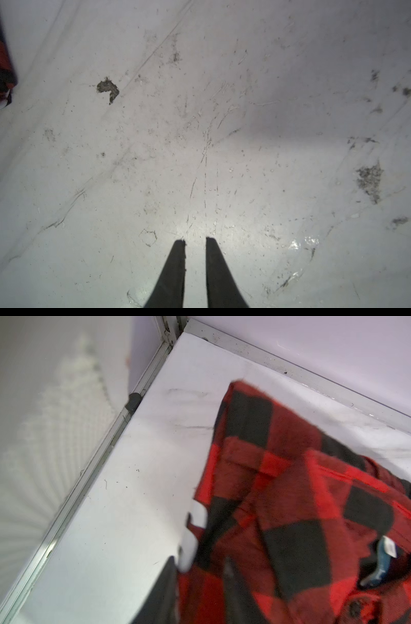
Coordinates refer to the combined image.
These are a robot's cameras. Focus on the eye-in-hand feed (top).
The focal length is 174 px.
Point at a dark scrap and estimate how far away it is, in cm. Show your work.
Pixel: (107, 89)
Edges: (100, 81), (115, 98)
Size in the image = √((115 − 100)² + (98 − 81)²) = 23 px
Actual size ≈ 2.7 cm
Depth = focal length × actual size / size in the image = 174 × 2.7 / 23 = 20.4 cm
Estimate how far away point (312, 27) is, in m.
0.13
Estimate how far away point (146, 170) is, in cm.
19.5
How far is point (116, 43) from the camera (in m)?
0.19
